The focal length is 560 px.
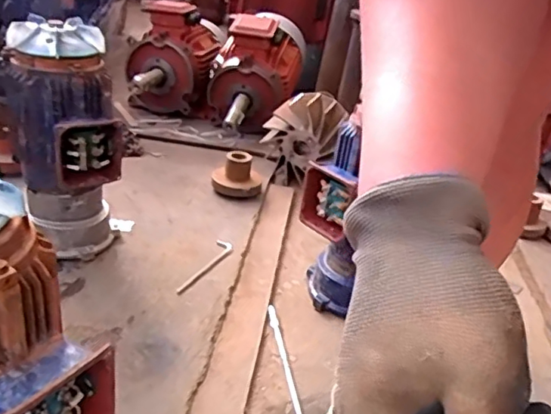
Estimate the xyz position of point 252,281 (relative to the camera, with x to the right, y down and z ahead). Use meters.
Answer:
(-0.044, 0.141, 1.041)

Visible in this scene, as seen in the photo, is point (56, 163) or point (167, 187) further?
point (167, 187)

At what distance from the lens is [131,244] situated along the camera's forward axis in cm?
111.5

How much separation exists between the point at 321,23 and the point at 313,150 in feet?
3.353

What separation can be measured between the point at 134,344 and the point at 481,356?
0.709 meters

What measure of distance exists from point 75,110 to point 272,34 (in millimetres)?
963

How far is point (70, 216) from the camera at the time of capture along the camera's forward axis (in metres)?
0.997

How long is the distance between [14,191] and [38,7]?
195.1 cm

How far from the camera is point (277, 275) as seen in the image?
1.090 meters

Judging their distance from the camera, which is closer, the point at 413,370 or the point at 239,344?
the point at 413,370

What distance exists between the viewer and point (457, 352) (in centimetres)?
21.3

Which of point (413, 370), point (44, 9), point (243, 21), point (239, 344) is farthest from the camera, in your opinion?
point (44, 9)

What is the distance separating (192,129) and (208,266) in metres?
0.873

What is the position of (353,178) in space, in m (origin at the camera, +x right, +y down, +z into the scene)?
(0.118, -0.042, 0.859)

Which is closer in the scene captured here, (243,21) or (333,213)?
(333,213)

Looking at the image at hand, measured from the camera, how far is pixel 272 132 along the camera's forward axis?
1541 mm

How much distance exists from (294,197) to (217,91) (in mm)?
574

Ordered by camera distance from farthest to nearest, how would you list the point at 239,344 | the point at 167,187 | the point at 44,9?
the point at 44,9
the point at 167,187
the point at 239,344

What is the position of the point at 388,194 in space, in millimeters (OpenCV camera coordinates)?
(51, -5, 257)

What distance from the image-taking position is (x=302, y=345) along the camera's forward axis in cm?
90.9

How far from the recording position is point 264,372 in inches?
32.99

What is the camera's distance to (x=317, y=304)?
1008mm

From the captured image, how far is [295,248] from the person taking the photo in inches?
47.32
